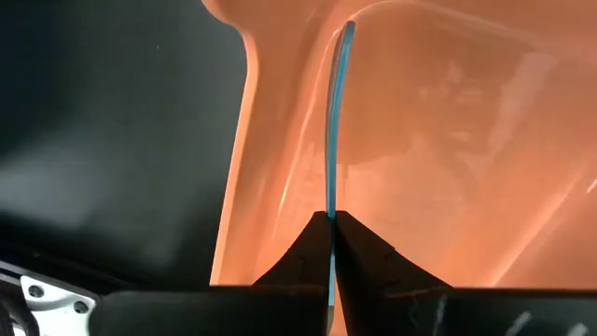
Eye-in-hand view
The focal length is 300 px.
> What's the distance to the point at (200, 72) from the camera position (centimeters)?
Estimated at 13.3 centimeters.
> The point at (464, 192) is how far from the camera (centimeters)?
The camera is 13.6 centimeters from the point at (464, 192).
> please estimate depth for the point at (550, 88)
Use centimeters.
The depth is 11.2 centimeters.
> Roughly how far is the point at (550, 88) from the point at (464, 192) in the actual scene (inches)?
roughly 2.0 inches
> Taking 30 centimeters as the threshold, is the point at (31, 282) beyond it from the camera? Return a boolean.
false
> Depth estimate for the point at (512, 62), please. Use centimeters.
The point at (512, 62) sits about 11.1 centimeters away.
